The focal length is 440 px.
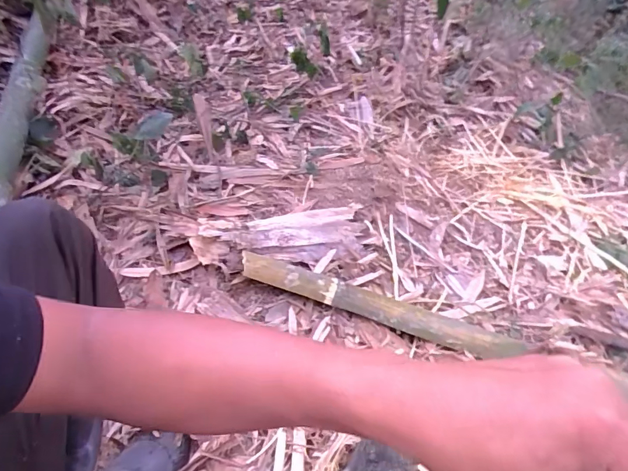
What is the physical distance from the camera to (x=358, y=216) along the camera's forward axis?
1.202 metres

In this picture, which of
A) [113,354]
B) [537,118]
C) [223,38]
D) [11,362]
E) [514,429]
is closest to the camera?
[514,429]

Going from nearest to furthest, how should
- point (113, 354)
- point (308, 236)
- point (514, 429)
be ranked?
point (514, 429), point (113, 354), point (308, 236)

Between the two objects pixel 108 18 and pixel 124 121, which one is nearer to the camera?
pixel 124 121

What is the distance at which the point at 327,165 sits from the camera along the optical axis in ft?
4.388

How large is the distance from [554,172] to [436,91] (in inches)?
19.49

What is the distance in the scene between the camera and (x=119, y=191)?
1.124 m

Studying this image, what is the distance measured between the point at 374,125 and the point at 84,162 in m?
0.916

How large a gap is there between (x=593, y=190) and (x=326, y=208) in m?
0.898

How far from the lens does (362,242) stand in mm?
1133

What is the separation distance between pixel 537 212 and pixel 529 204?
3.6 cm

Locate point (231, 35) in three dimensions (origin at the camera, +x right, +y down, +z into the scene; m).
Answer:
(-0.335, -0.814, 1.764)

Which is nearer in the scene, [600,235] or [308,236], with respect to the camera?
[308,236]

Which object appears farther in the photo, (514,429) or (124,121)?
(124,121)

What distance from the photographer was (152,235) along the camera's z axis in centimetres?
106.3

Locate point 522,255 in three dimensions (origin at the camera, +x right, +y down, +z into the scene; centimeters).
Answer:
(57.0, 5.5, 122.2)

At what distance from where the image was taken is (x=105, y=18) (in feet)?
5.328

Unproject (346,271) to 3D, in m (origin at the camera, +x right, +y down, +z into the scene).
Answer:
(0.077, 0.087, 1.071)

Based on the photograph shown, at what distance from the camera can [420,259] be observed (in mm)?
1170

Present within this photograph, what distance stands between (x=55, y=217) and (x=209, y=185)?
72.3 cm

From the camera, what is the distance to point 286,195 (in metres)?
1.238

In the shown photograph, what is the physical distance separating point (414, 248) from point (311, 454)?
666 mm

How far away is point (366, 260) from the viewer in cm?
108.7
